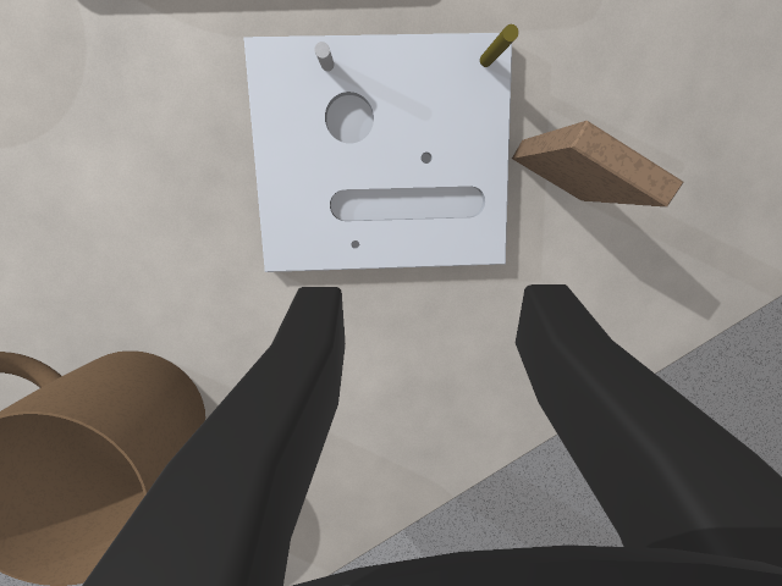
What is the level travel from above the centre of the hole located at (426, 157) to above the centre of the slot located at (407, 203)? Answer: 0.9 inches
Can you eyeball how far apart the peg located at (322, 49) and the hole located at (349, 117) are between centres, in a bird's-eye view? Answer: 1.0 inches
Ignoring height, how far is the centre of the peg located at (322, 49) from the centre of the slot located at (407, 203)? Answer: 2.8 inches
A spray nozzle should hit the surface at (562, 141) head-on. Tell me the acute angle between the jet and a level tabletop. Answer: 0°
